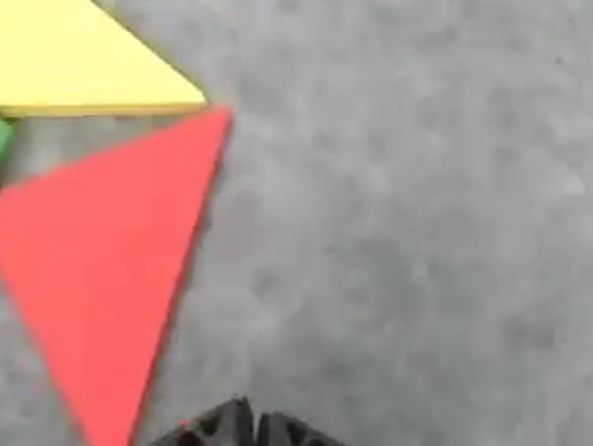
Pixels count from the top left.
- Kindly provide the distance between the spot at column 345, row 216 and the spot at column 305, row 3.
(1) 60 millimetres
(2) 31 millimetres
- 1
- Where along the depth axis is the spot at column 291, row 245, counting from the camera?
(1) 228 millimetres
(2) 437 millimetres
- 1
- If I'm looking through this camera, how far away is the spot at column 378, row 269?
(1) 234 millimetres
(2) 128 millimetres
(3) 774 millimetres
(4) 425 millimetres
- 1
- Looking at this photo, what's the depth of the spot at column 305, row 3?
(1) 248 millimetres
(2) 1158 millimetres
(3) 536 millimetres
(4) 115 millimetres
- 1
- How far does the spot at column 468, row 295 lie from the point of view of this shot?
(1) 454 millimetres
(2) 240 millimetres
- 2
- what is distance between the spot at column 378, row 269 and the spot at column 214, row 225
(1) 44 millimetres
(2) 85 millimetres
- 1
- Quick one: depth of the spot at column 214, row 225?
(1) 223 millimetres
(2) 1251 millimetres
(3) 704 millimetres
(4) 396 millimetres
- 1
